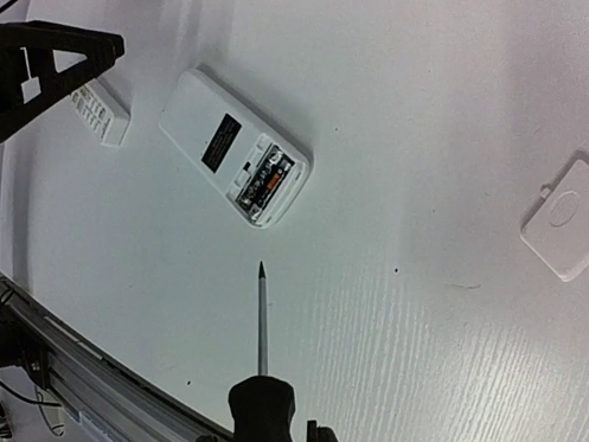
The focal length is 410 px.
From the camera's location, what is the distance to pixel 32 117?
18.2 centimetres

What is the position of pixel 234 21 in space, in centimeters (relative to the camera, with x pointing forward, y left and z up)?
(27.9, 4.3, 14.9)

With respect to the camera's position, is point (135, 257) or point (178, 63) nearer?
point (178, 63)

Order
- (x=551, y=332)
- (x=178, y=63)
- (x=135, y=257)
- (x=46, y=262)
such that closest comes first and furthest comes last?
(x=551, y=332)
(x=178, y=63)
(x=135, y=257)
(x=46, y=262)

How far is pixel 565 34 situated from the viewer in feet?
0.527

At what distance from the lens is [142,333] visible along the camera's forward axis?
338 mm

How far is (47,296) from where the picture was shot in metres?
0.461

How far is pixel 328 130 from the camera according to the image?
0.776 feet

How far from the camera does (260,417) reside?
0.289ft

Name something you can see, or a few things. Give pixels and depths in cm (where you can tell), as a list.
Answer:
- screwdriver (261,350)
- batteries (268,180): 24.3 cm
- remote control (232,147): 25.5 cm

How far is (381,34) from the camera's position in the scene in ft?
0.713

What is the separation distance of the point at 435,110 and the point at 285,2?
131 millimetres

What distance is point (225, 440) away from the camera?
0.915 feet

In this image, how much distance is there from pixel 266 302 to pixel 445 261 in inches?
4.53

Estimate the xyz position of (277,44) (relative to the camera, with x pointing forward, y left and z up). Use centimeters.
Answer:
(25.7, 1.0, 11.9)

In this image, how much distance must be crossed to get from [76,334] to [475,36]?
1.555 ft

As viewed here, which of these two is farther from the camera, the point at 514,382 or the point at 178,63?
the point at 178,63

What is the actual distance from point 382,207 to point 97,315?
319 mm
